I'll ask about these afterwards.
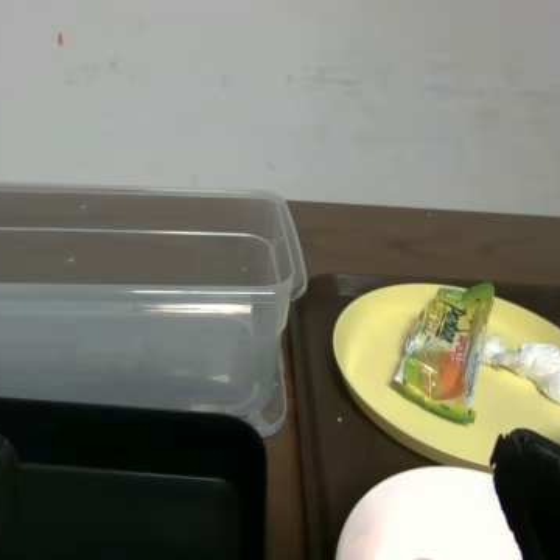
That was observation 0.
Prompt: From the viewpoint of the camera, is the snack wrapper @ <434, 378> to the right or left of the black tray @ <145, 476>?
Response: right

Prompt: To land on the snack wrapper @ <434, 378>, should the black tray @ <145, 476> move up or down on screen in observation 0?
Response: up

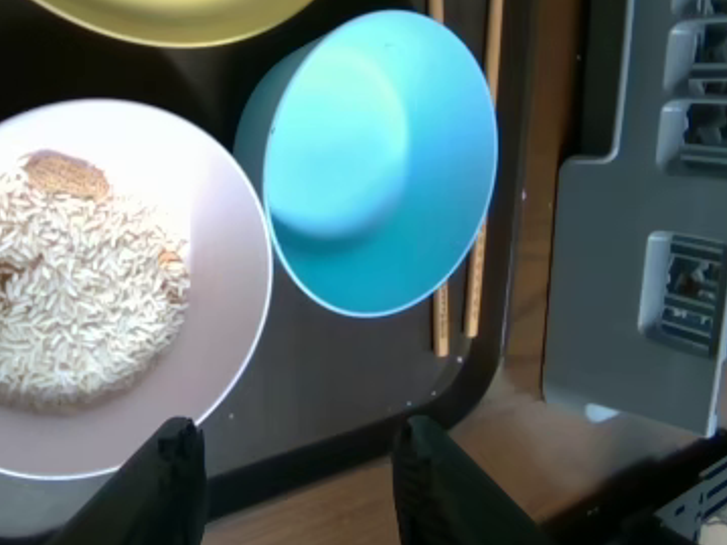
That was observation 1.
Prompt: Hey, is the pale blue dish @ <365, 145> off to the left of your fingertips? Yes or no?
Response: no

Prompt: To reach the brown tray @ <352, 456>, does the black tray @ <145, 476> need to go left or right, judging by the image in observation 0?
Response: right

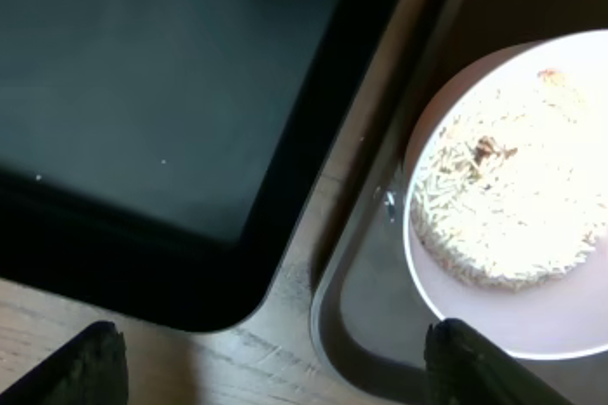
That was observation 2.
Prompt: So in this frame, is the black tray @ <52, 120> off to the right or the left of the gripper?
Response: left

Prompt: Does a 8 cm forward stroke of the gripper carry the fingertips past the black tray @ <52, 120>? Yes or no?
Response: no

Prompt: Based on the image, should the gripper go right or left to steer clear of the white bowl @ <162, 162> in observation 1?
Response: right

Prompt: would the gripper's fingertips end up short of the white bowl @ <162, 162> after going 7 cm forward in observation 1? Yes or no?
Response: yes

